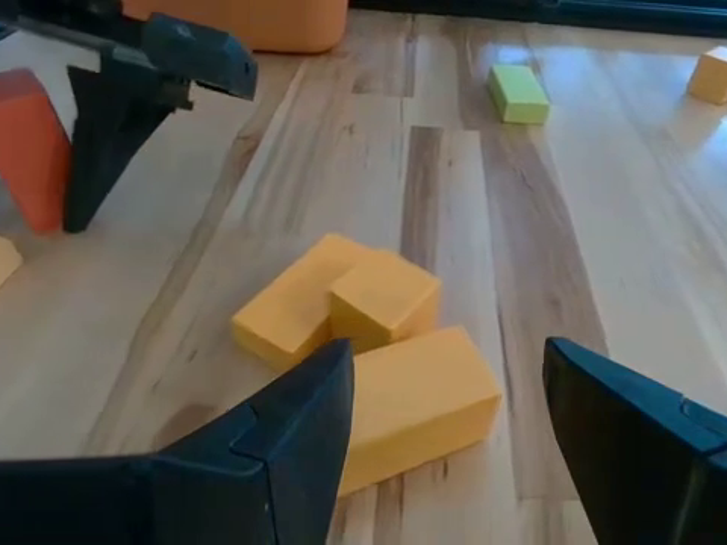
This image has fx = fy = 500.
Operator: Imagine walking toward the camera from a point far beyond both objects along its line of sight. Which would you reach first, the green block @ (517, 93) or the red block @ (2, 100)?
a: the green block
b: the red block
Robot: a: the green block
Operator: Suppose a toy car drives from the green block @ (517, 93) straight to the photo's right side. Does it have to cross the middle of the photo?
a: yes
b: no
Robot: b: no
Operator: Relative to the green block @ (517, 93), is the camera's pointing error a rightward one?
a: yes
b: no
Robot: b: no
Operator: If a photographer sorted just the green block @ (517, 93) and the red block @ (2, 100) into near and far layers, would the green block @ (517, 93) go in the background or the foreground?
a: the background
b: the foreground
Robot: a: the background
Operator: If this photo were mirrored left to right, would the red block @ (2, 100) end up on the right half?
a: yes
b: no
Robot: a: yes
